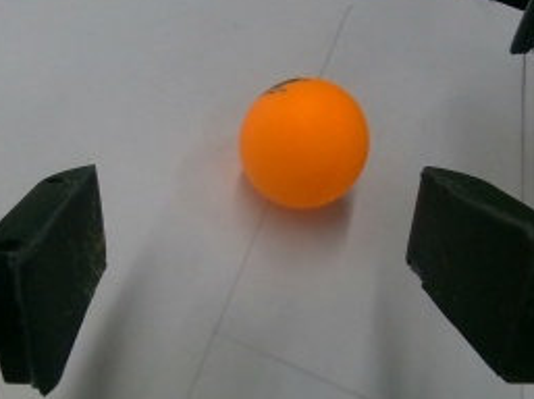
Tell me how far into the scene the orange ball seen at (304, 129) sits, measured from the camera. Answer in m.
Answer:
0.126
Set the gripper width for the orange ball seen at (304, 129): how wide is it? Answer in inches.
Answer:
1.5
